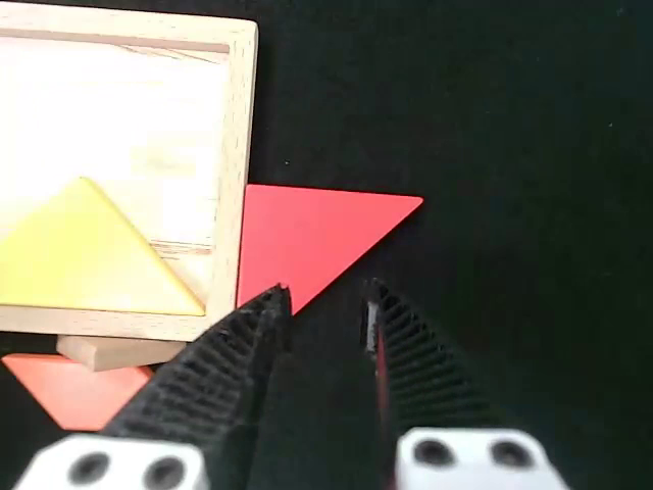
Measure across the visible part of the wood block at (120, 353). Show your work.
Physical span ≈ 1.1 cm
Edge pixels: (120, 368), (122, 338)
Span in pixels = √((122 − 120)² + (368 − 338)²) = 30 px
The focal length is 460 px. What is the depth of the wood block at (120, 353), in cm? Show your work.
Distance = focal length × physical span / span in pixels = 460 × 1.1 / 30 = 16.9 cm
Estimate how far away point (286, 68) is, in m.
0.19
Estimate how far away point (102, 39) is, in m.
0.18
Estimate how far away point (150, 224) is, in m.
0.18
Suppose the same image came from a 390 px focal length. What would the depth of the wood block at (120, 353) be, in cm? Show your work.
Distance = focal length × physical span / span in pixels = 390 × 1.1 / 30 = 14.3 cm
